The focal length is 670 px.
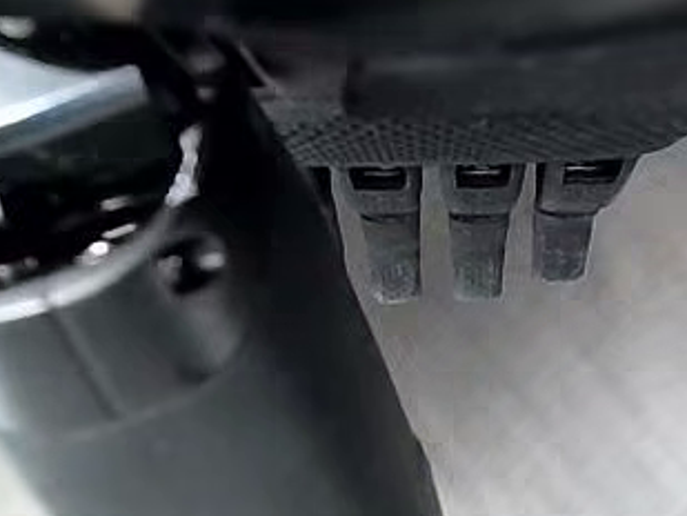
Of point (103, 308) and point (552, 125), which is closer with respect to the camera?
point (103, 308)

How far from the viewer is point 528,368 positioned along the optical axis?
66.6 cm

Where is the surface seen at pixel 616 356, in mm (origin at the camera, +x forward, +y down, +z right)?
(612, 93, 259)

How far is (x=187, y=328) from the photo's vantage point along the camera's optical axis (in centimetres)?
5.0

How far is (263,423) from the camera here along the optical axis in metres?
0.054

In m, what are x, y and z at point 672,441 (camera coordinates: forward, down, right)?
(0.559, 0.162, 0.293)

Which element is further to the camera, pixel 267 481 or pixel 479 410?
pixel 479 410

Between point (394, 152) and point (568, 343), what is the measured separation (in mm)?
608

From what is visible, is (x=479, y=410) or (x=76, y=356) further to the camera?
(x=479, y=410)

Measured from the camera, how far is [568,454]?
24.16 inches

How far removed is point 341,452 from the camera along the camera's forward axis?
0.059 meters

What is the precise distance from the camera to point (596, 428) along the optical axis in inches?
23.78

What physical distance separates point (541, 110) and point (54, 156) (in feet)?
0.144

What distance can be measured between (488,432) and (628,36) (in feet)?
2.172

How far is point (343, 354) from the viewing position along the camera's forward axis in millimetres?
61

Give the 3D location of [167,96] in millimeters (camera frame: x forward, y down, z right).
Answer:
(54, -12, -13)

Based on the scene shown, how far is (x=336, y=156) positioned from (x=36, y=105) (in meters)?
0.041

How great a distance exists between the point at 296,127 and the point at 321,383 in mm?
34

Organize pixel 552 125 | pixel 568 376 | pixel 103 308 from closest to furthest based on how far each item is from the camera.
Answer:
pixel 103 308 → pixel 552 125 → pixel 568 376

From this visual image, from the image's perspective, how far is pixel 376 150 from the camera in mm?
86

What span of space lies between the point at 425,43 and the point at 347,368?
0.091 ft

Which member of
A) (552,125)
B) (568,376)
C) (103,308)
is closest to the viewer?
(103,308)

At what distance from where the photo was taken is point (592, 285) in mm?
648
